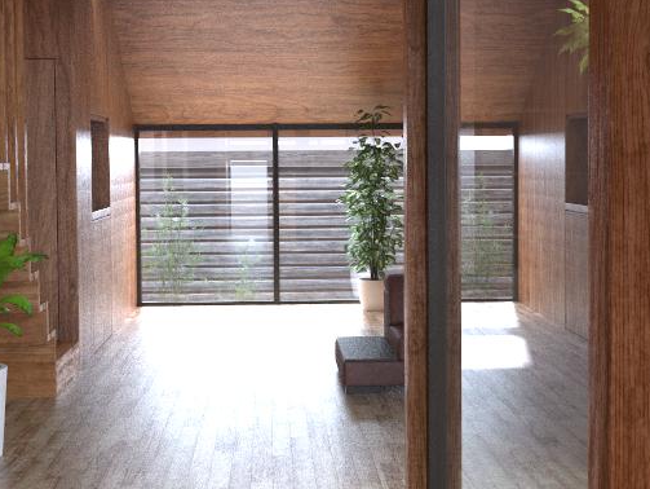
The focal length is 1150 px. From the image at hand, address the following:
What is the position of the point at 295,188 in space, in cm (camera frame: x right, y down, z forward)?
(-26, -49, 986)

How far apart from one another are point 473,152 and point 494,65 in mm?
326

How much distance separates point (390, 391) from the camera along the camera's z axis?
6170mm

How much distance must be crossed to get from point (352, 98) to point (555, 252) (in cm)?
755

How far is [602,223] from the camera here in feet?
4.83

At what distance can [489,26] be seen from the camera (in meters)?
2.62

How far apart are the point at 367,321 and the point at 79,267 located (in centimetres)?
271

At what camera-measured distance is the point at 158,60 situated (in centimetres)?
892

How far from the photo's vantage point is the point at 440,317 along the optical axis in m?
3.45

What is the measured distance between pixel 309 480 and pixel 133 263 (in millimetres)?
5410

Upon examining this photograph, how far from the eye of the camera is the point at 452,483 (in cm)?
326

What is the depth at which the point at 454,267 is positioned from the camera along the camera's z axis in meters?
3.18

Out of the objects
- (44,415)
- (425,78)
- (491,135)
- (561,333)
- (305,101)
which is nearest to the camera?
(561,333)

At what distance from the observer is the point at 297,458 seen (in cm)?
480

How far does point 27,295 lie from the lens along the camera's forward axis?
5.63 meters

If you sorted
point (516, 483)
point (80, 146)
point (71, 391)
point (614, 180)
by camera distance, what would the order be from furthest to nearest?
point (80, 146) > point (71, 391) > point (516, 483) > point (614, 180)

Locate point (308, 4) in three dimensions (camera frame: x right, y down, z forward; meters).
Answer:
(-0.12, -1.76, 8.38)

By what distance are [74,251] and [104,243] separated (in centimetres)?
108

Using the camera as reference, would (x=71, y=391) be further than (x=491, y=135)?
Yes

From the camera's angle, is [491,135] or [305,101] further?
[305,101]

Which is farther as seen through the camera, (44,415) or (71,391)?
(71,391)

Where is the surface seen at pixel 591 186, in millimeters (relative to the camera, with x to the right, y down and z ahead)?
(353, -76, 1521)

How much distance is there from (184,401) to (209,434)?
2.41 feet
